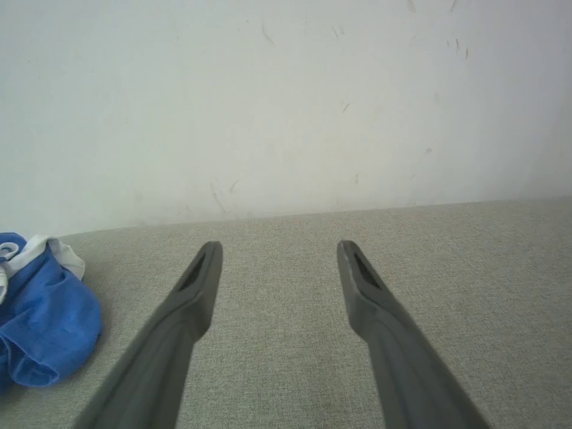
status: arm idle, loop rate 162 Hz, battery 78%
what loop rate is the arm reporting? 162 Hz
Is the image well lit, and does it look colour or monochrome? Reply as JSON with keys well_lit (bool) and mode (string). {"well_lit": true, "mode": "colour"}
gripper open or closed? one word open
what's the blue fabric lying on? the grey-beige textured surface
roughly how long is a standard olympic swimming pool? 50 metres
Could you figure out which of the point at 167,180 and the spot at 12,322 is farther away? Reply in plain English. For the point at 167,180 versus the spot at 12,322, the deeper object is the point at 167,180.
